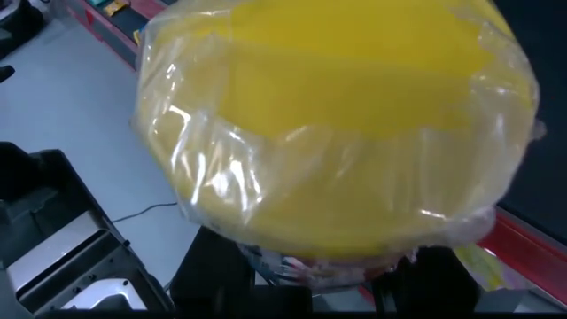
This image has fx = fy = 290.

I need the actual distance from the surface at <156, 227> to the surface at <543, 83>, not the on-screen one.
About 1.34 metres
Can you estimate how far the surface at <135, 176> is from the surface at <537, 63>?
About 1.51 metres
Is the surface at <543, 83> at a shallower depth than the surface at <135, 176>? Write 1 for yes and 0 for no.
1
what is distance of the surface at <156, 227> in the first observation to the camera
About 1.28 metres
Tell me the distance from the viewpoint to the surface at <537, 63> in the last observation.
About 0.29 metres
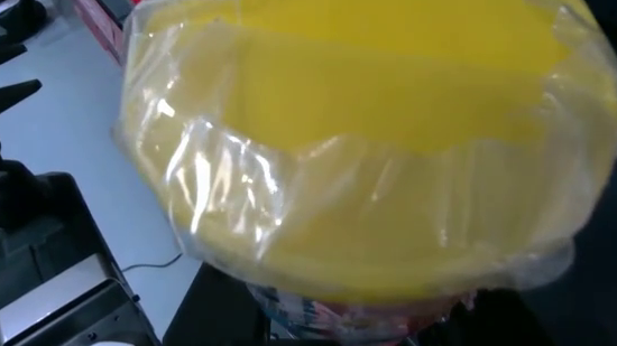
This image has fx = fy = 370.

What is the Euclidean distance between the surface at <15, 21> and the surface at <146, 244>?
About 2.11 metres
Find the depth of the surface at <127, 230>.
About 1.41 metres
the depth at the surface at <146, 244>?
About 1.36 metres
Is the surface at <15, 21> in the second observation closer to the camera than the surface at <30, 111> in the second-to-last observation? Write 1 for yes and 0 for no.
0
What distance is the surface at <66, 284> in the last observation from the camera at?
About 0.46 metres
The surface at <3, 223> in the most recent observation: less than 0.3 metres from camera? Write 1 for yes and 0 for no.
0
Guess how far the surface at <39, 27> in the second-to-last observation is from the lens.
About 2.36 metres
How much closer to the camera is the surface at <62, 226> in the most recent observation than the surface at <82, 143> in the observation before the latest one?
1.07 metres
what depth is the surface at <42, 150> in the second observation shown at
About 1.77 metres
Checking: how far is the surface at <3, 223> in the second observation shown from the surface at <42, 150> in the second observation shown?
About 1.51 metres
